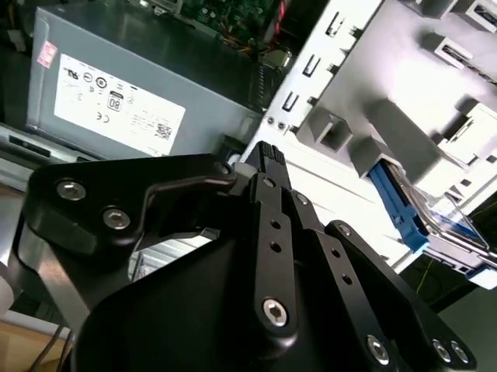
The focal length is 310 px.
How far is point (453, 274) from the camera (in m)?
1.60
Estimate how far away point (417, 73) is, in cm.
32.0
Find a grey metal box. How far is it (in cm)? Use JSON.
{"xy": [159, 58], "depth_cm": 19.0}
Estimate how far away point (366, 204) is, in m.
0.42
